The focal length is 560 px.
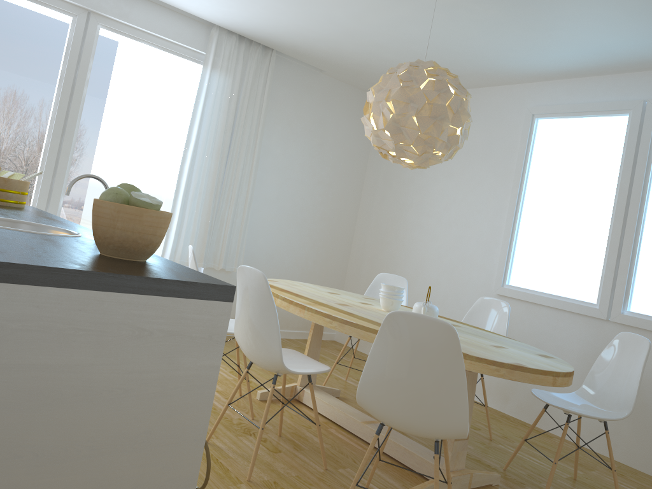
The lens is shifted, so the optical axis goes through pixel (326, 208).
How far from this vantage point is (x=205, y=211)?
16.2 feet

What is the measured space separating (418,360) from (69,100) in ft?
11.8

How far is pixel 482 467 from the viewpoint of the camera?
3.16 metres

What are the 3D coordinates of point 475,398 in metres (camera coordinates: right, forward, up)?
(1.24, 4.65, -1.57)

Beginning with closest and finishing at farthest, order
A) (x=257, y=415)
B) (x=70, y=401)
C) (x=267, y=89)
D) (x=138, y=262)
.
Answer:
(x=70, y=401)
(x=138, y=262)
(x=257, y=415)
(x=267, y=89)

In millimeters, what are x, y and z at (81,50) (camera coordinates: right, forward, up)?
(-1902, 4390, 1233)

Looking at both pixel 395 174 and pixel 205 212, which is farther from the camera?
pixel 395 174

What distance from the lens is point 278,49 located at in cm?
520

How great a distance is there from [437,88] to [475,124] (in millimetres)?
2226

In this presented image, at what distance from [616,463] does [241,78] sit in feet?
13.6

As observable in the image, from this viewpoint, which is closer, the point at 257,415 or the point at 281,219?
the point at 257,415

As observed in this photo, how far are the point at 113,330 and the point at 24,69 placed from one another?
12.1ft

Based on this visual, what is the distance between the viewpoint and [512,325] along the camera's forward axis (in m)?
4.51

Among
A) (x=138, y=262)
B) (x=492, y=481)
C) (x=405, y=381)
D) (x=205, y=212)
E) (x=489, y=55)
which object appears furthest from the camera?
(x=205, y=212)

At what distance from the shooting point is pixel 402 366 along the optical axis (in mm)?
2044

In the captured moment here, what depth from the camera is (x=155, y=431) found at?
1.27 metres

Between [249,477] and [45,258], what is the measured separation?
5.43ft

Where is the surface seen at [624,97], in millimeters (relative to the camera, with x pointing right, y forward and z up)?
(2197, 4141, 817)

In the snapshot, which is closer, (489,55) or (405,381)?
(405,381)

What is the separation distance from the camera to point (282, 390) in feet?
9.65

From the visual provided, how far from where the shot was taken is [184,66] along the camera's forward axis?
16.1 ft

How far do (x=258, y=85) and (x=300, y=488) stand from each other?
367 centimetres

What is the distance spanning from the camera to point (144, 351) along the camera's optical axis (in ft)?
4.06
